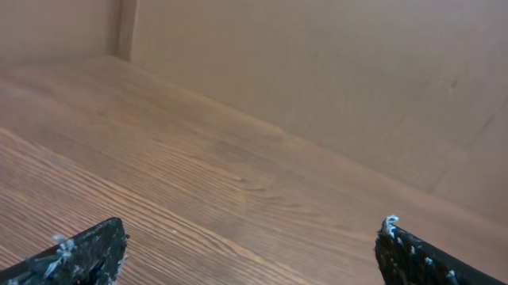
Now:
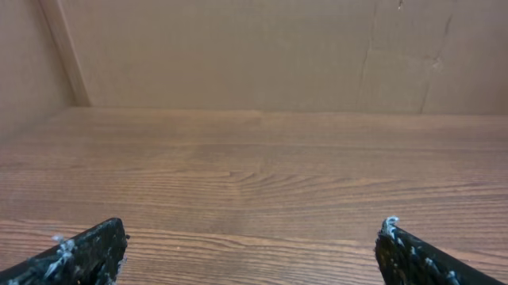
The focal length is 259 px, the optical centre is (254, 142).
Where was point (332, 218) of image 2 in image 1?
[324, 260]
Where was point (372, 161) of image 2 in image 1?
[374, 220]
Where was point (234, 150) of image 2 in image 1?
[251, 158]
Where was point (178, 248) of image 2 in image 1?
[175, 232]
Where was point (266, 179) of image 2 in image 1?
[273, 198]
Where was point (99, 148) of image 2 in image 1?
[126, 105]
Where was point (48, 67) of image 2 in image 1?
[107, 11]
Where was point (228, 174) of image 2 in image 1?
[239, 179]
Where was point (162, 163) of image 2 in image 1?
[181, 143]
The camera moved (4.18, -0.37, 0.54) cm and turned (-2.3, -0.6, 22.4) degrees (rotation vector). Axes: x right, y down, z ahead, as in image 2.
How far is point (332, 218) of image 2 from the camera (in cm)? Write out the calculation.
Match in image 1: (324, 260)
Lens distortion: small
Without the rotation = (324, 260) rotated by (2.3, 0.6, -22.4) degrees = (363, 213)
Disparity in x = 363 - 332 = 31 px
Pixels from centre = 363 - 254 = 109 px
Depth = (focal length · move right - pixels from centre · move ahead) / disparity = (259 · 4.18 - 109 · 0.54) / 31 = (1082.62 - 58.86) / 31 = 1023.76 / 31 = 33.0 cm
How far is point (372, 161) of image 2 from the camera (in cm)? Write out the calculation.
Match in image 1: (374, 220)
Lens distortion: small
Without the rotation = (374, 220) rotated by (2.3, 0.6, -22.4) degrees = (395, 158)
Disparity in x = 395 - 372 = 23 px
Pixels from centre = 395 - 254 = 141 px
Depth = (focal length · move right - pixels from centre · move ahead) / disparity = (259 · 4.18 - 141 · 0.54) / 23 = (1082.62 - 76.14) / 23 = 1006.48 / 23 = 43.8 cm
